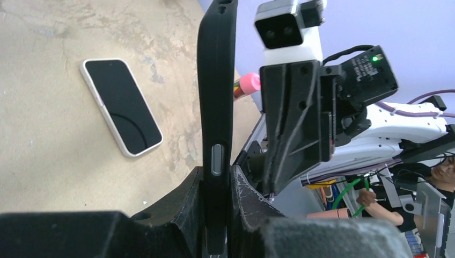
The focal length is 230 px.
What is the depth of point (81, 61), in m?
0.321
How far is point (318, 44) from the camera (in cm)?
23.4
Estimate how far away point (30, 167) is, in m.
0.236
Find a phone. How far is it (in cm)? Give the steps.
Pixel: (106, 72)
Edge pixels: (100, 59), (146, 152)
Size in the image = √((146 − 100)² + (152 − 59)²) = 104 px
Actual size ≈ 15.1 cm
Depth = focal length × actual size / size in the image = 230 × 15.1 / 104 = 33.4 cm
